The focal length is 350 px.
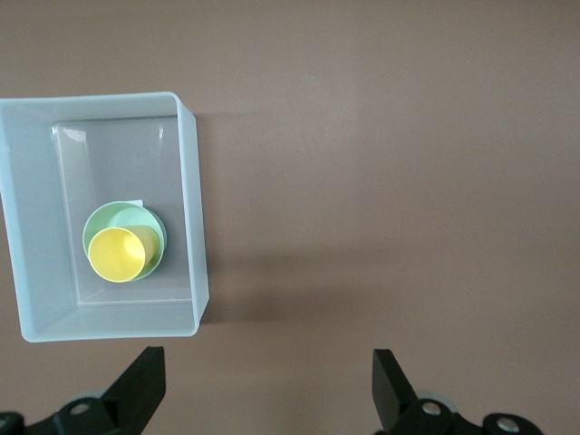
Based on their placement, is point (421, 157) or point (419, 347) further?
point (419, 347)

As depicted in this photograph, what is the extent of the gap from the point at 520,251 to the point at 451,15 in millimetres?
379

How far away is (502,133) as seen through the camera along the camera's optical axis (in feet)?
1.76

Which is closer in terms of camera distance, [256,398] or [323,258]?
[323,258]

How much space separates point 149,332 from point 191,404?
0.672ft

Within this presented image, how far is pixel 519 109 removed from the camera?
0.53 meters

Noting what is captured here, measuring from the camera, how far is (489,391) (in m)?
0.60

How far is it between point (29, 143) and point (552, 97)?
2.527 feet

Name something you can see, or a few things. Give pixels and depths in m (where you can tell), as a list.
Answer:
- pale green bowl [152, 224]: 0.558 m
- clear bin [188, 181]
- yellow cup [119, 255]: 0.500 m

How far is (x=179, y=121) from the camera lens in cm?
44.5

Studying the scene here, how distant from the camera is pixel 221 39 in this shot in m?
0.52

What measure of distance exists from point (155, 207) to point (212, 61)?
0.24 meters

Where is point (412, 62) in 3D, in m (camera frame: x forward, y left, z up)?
(0.521, -0.179, 0.237)

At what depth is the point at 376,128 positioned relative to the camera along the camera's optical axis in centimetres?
53.6

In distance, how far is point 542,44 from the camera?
51.7 centimetres

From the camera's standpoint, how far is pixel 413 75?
1.719 ft

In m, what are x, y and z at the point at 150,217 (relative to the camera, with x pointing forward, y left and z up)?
(0.557, 0.226, 0.007)

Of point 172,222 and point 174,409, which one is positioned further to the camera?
point 174,409
